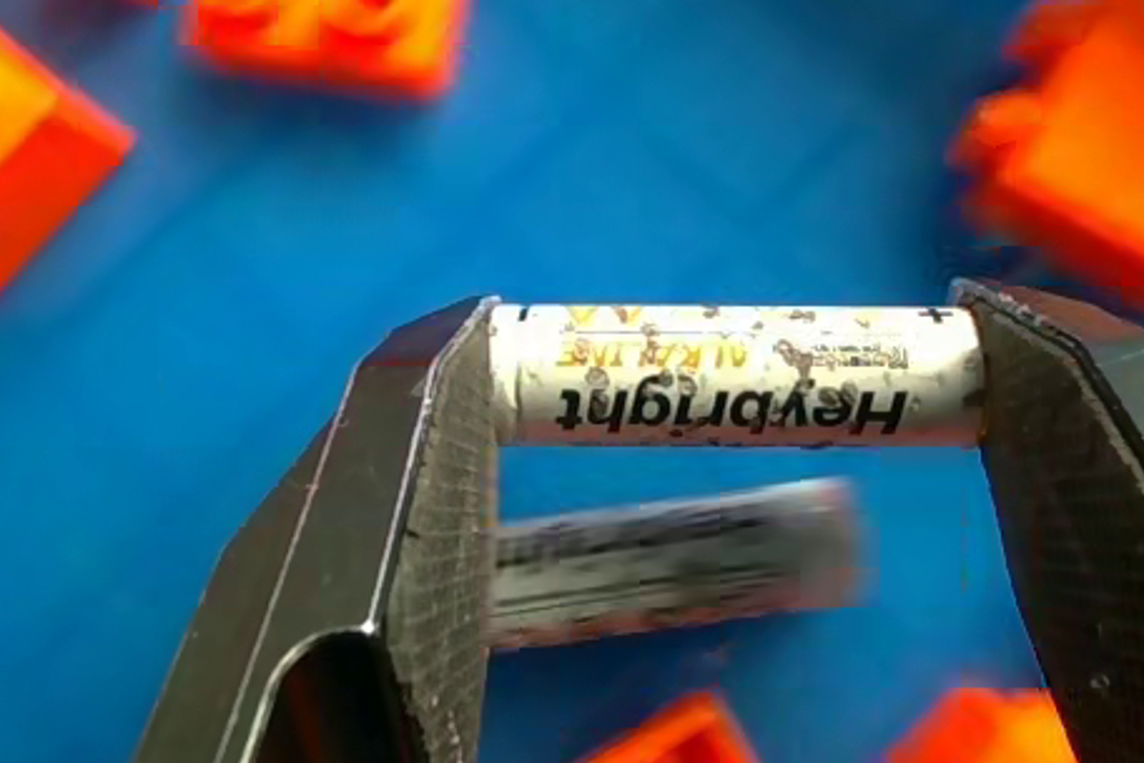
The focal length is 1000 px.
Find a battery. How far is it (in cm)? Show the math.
Position in the image: (736, 372)
Edge pixels: (735, 308), (736, 446)
Span in the image = sqrt((736 - 735)^2 + (446 - 308)^2) = 138 px
Actual span: about 1.4 cm
Depth = focal length * actual span / span in the image = 1000 * 1.4 / 138 = 10.1 cm
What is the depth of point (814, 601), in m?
0.109
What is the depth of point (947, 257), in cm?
12.9
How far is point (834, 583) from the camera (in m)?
0.109
